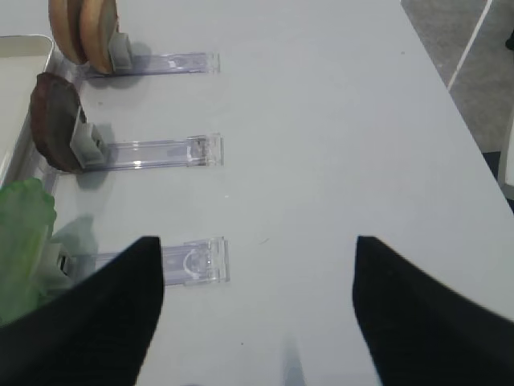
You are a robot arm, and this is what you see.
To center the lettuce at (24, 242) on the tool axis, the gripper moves 17 centimeters to the left and 8 centimeters down.
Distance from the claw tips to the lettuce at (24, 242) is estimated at 23 centimeters.
